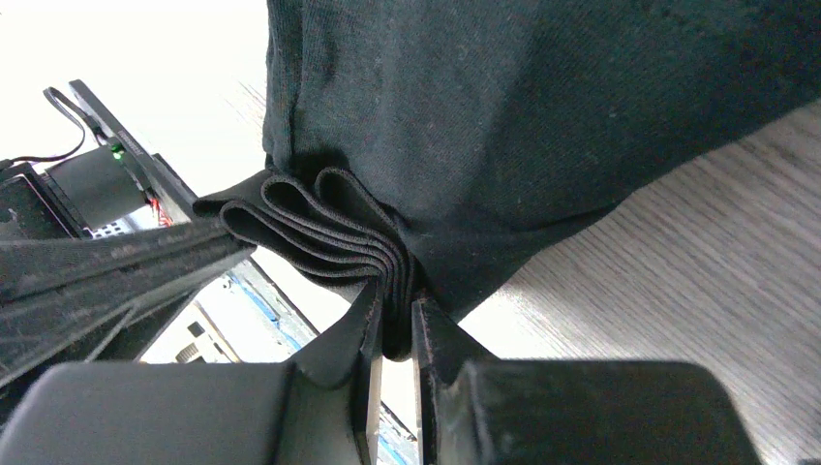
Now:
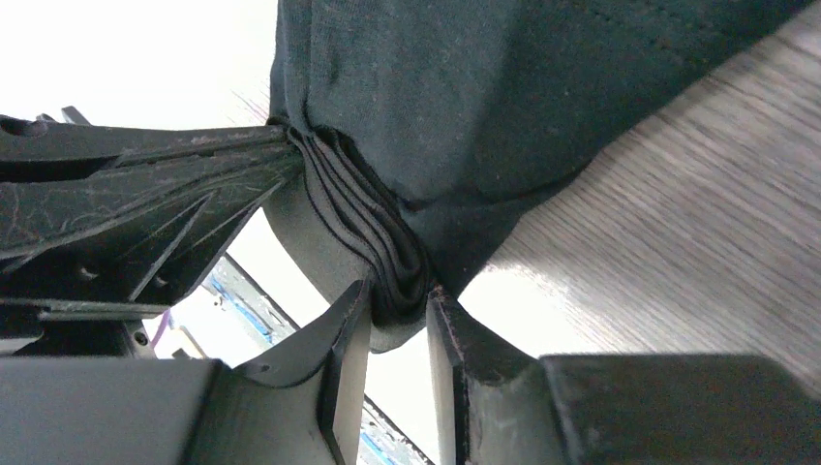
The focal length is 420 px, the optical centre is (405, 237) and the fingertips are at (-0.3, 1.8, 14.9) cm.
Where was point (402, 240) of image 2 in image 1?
[399, 257]
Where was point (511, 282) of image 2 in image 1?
[531, 306]
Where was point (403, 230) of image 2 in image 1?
[400, 250]
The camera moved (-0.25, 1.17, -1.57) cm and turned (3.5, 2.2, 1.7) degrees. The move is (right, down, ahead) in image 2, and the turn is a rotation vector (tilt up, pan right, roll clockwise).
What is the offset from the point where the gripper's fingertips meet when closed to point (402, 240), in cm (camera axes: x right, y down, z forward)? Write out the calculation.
Match in image 1: (399, 257)
Lens distortion: small
Corrected for the turn = (399, 257) rotated by (-3.5, -2.2, -1.7) degrees = (384, 283)
Disparity in y = 283 − 240 = 43 px
Pixels from centre = 283 − 237 = 46 px
Depth = (focal length × move down − pixels from centre × move ahead) ÷ disparity = (420 × 1.17 − 46 × (-1.57)) ÷ 43 = (491.4 − (-72.22)) ÷ 43 = 563.62 ÷ 43 = 13.1 cm
Right of the camera = (x − centre x) × depth ÷ focal length = (402 − 405) × 13.1 ÷ 420 = -0.1 cm
Down from the camera = (y − centre y) × depth ÷ focal length = (240 − 237) × 13.1 ÷ 420 = 0.1 cm
Offset = (right, down, depth) − fingertips = (-0.1, 0.1, 13.1) − (-0.3, 1.8, 14.9) = (0.2, -1.7, -1.8) cm
If I closed now, would that point be between the fingertips? no
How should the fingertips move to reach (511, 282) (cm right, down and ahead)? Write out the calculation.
Match in image 1: (531, 306)
Lens distortion: small
Corrected for the turn = (531, 306) rotated by (-3.5, -2.2, -1.7) degrees = (517, 328)
Disparity in y = 328 − 282 = 46 px
Pixels from centre = 328 − 237 = 91 px
Depth = (focal length × move down − pixels from centre × move ahead) ÷ disparity = (420 × 1.17 − 91 × (-1.57)) ÷ 46 = (491.4 − (-142.87)) ÷ 46 = 634.27 ÷ 46 = 13.8 cm
Right of the camera = (x − centre x) × depth ÷ focal length = (511 − 405) × 13.8 ÷ 420 = 3.5 cm
Down from the camera = (y − centre y) × depth ÷ focal length = (282 − 237) × 13.8 ÷ 420 = 1.5 cm
Offset = (right, down, depth) − fingertips = (3.5, 1.5, 13.8) − (-0.3, 1.8, 14.9) = (3.8, -0.3, -1.1) cm
If I closed now, would that point be between the fingertips? maybe
